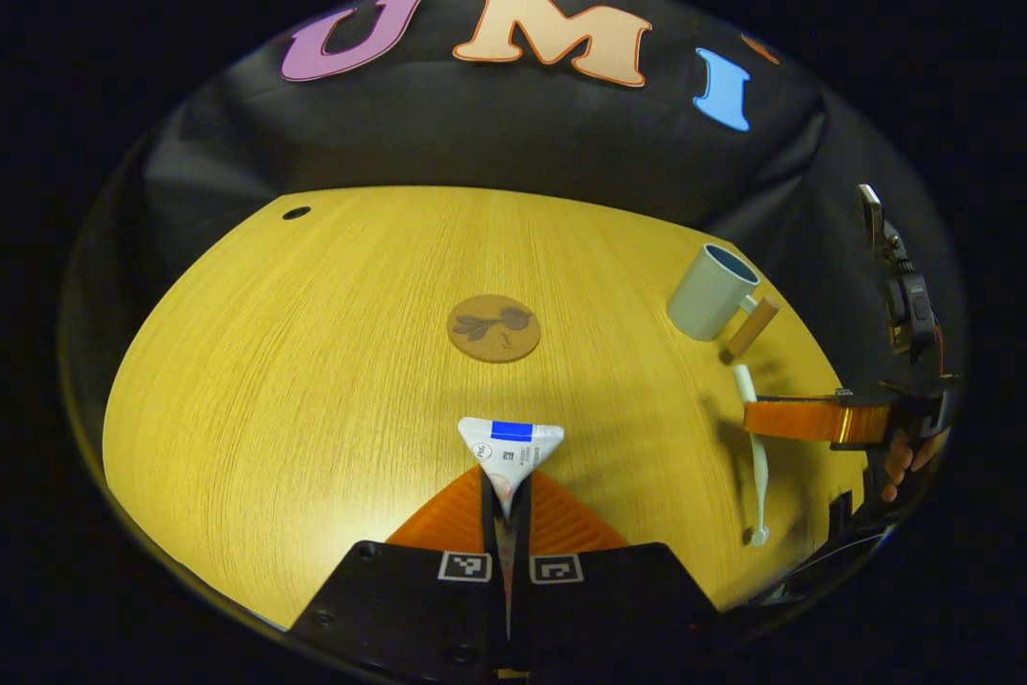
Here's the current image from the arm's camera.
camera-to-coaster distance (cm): 26.3
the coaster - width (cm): 8.1
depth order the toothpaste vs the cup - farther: cup
